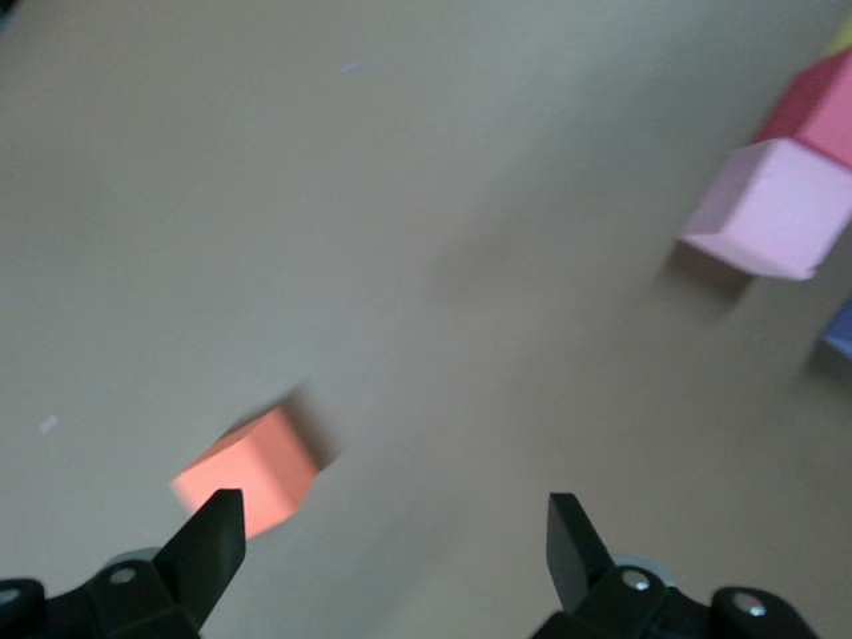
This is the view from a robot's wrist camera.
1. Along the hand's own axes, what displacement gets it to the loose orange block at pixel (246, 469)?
It's 11.2 centimeters to the left, 4.9 centimeters down and 17.3 centimeters forward in the gripper's frame.
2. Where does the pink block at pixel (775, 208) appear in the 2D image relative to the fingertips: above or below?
In the 2D image, the pink block at pixel (775, 208) is above the fingertips.
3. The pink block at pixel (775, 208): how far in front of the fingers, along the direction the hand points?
14.6 centimeters forward.
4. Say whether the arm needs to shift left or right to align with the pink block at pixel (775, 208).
The answer is right.
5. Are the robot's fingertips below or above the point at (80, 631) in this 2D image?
The robot's fingertips appear above the point at (80, 631) in the 2D image.
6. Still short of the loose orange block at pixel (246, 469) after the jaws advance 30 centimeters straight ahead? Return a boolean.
false
